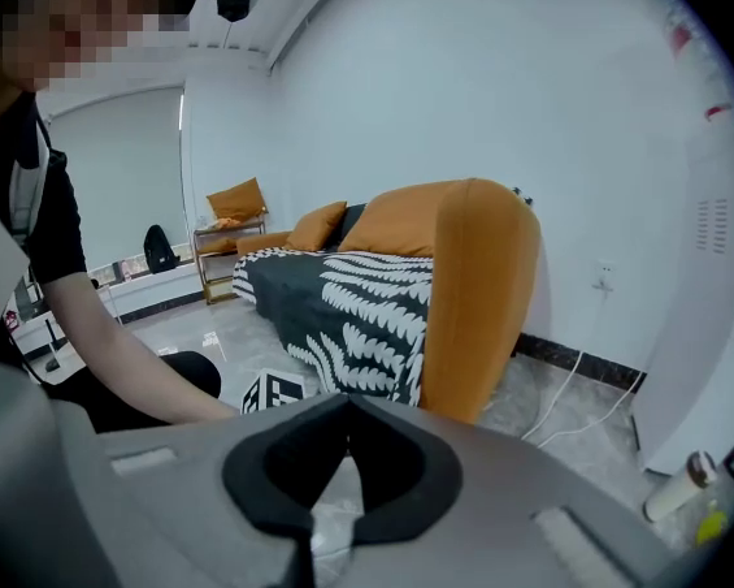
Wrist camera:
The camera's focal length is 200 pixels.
> checking depth order, pixel (363, 255) or pixel (300, 301) nearer the camera?
Pixel (300, 301)
> checking depth order, pixel (295, 286) or pixel (528, 374) nearer the camera?
Pixel (295, 286)
> checking depth order, pixel (416, 327) or pixel (177, 332) nearer the camera?
Pixel (416, 327)
> Distance of pixel (355, 143) from the lens?
1.058 meters
> How far from pixel (528, 374) is pixel (177, 332)?
1.962 meters
